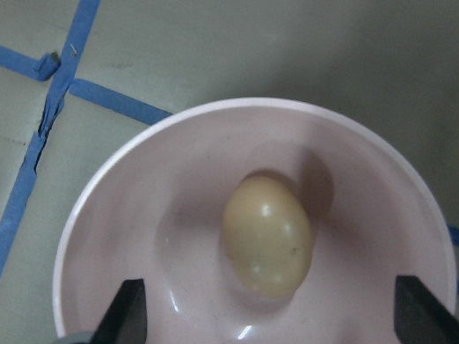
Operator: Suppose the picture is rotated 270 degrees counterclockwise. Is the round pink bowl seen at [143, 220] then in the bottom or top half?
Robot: Top.
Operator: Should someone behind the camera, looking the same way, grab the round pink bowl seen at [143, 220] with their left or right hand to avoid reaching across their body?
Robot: Left.
